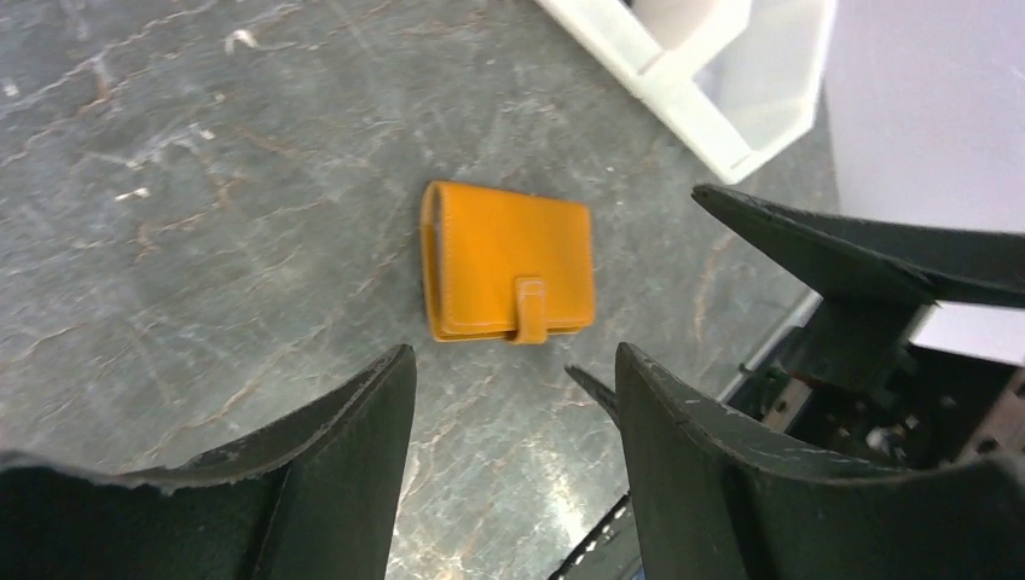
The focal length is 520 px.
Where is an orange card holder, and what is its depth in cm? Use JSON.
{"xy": [503, 238], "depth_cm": 26.3}
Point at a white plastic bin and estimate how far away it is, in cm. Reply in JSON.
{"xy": [748, 53], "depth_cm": 41.3}
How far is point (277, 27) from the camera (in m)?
0.211
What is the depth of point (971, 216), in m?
0.575
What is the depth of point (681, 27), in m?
0.306
